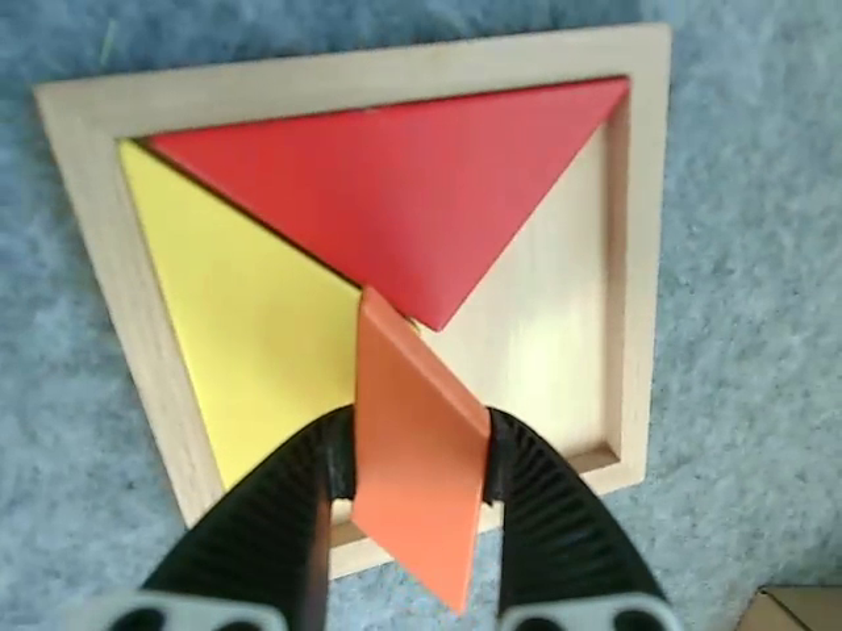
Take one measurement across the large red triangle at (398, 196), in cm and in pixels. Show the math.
Real size ~ 4.5 cm
Opposite edges: (387, 106), (414, 320)
Apparent size = sqrt((414 - 387)**2 + (320 - 106)**2) = 216 px
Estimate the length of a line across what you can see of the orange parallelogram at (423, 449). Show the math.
Real size ~ 2.6 cm
Opposite edges: (353, 446), (487, 453)
Apparent size = sqrt((487 - 353)**2 + (453 - 446)**2) = 134 px
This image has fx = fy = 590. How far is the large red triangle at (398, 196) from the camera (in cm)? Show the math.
Distance = focal length * real size / apparent size = 590 * 4.5 / 216 = 12.3 cm
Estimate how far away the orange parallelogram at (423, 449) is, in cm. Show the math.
Distance = focal length * real size / apparent size = 590 * 2.6 / 134 = 11.4 cm
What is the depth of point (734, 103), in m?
0.15
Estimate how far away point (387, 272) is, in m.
0.13
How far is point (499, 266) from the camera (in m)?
0.14
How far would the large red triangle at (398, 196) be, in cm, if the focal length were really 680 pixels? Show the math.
Distance = focal length * real size / apparent size = 680 * 4.5 / 216 = 14.2 cm
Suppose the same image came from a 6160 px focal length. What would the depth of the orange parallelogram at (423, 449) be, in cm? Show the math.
Distance = focal length * real size / apparent size = 6160 * 2.6 / 134 = 119.5 cm
